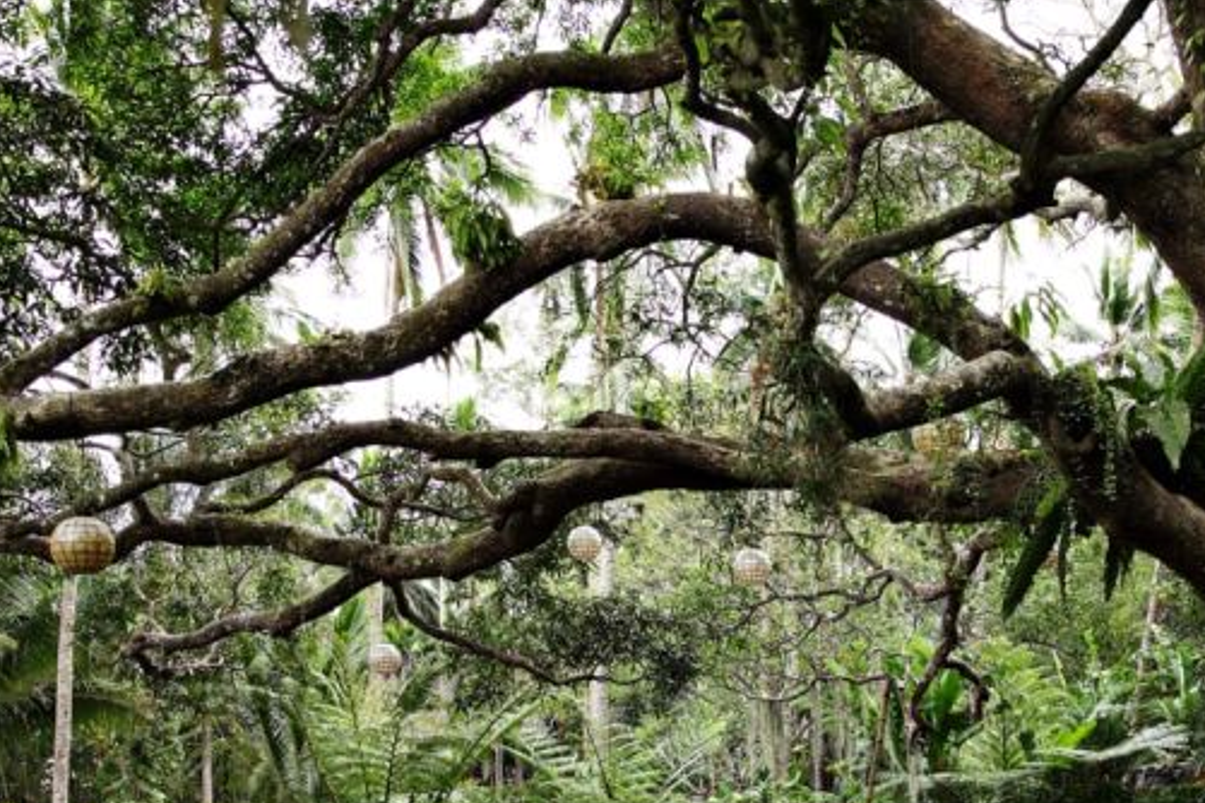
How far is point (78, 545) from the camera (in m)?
6.523
